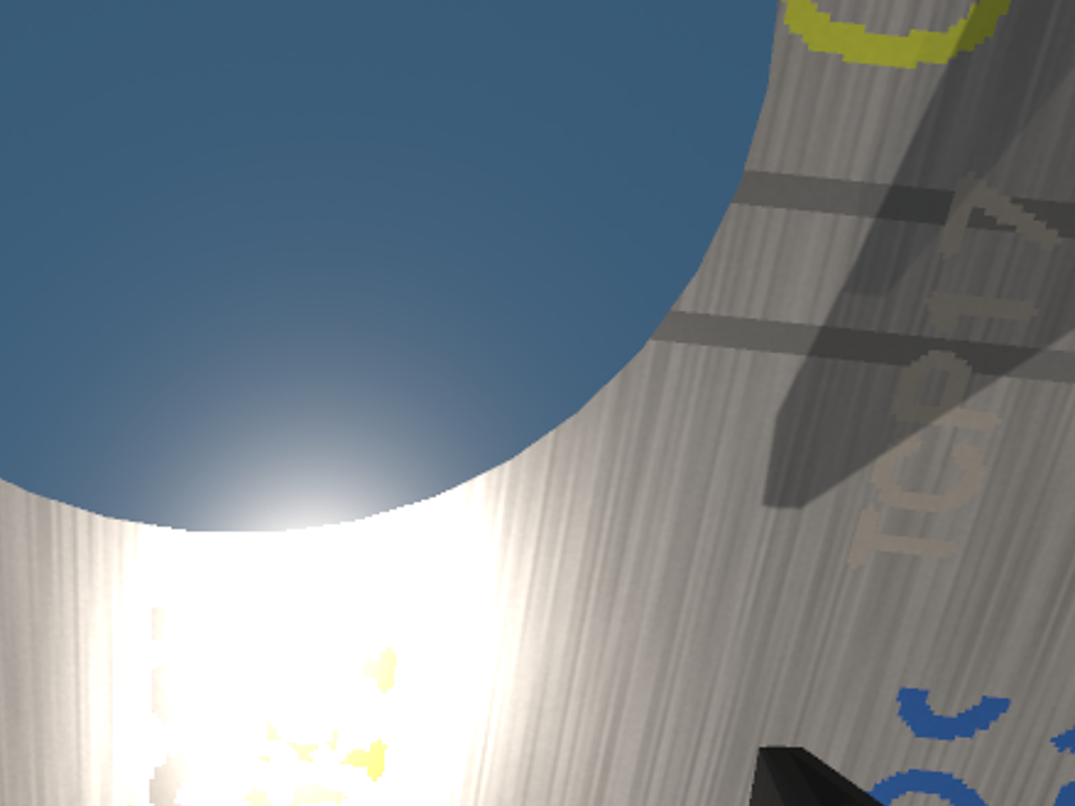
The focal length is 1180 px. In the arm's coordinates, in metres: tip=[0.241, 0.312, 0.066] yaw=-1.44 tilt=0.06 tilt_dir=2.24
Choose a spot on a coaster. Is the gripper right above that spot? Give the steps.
Coaster: at (214, 118)
Going straight down, the gripper lands at: (300, 602)
Error right in the image ≈ -0.007 m
Error up in the image ≈ 0.055 m
Image right, in the arm's axes = (cos(yaw), sin(yaw)) = (cos(-1.44), sin(-1.44)) = (0.130, -0.991)
Image up, in the arm's axes = (-sin(yaw), cos(yaw)) = (0.991, 0.130)
Move = error right * image right + error up * image up = -0.007 * (0.130, -0.991) + 0.055 * (0.991, 0.130) = (0.054, 0.014) m
Goal = tip + move = (0.241, 0.312) + (0.054, 0.014) = (0.295, 0.326) m
Length of the move = sqrt(0.054^2 + 0.014^2) = 0.056 m
Lined up (within 0.02 m)? 0.056 >= 0.02, so no
